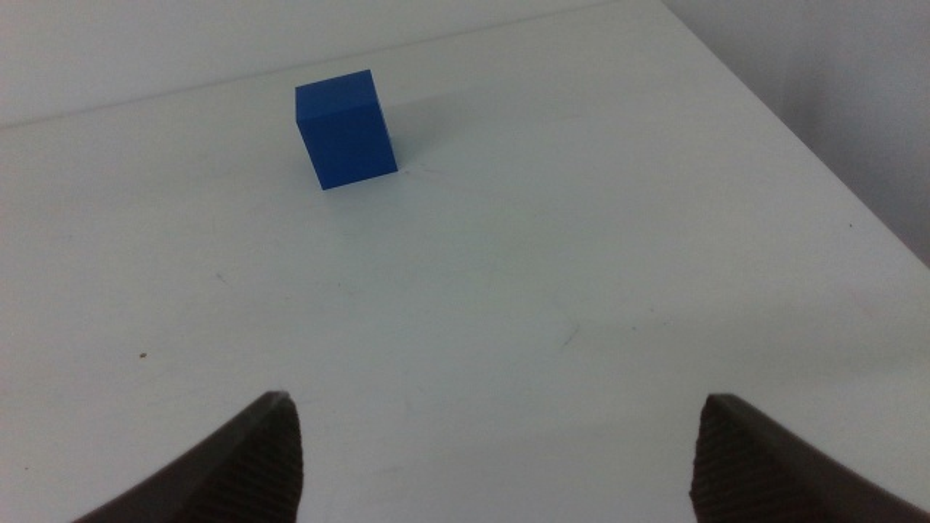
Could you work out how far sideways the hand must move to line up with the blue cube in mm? left by 81
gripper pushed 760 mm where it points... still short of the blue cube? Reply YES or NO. NO
